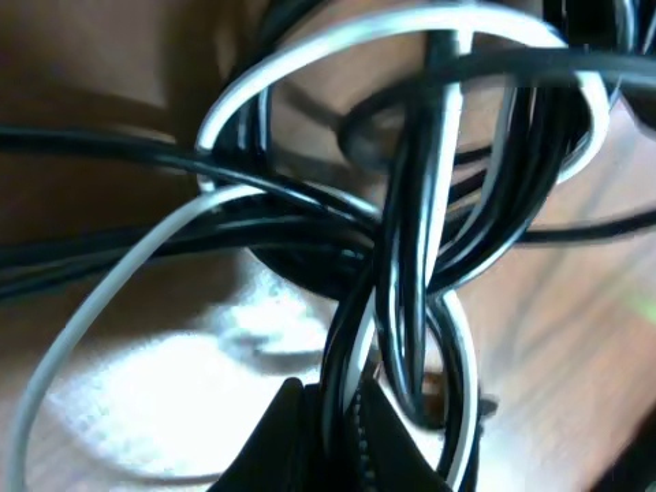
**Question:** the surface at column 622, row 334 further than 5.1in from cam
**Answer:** yep

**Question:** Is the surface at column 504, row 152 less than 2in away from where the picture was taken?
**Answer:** nope

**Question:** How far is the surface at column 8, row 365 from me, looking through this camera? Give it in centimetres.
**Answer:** 9.2cm

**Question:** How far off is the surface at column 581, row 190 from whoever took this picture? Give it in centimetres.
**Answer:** 16.8cm

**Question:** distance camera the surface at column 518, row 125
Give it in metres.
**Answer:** 0.086m

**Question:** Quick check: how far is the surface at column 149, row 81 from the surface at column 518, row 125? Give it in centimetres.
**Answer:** 7.4cm

